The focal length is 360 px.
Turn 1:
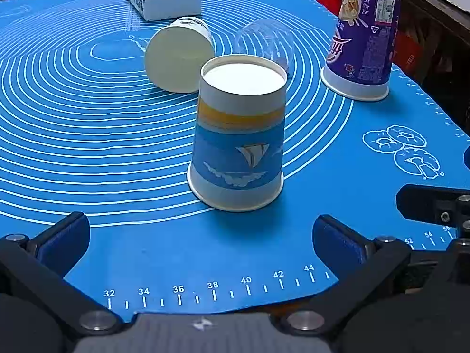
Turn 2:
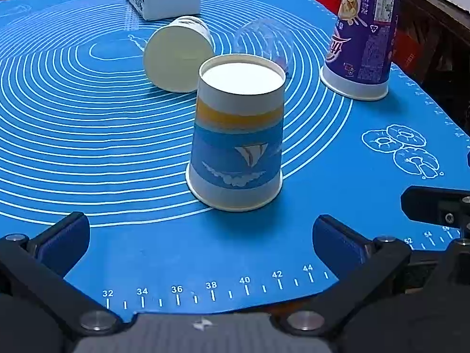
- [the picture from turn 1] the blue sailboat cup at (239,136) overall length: 10.1 centimetres
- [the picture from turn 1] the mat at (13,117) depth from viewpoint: 30.9 centimetres
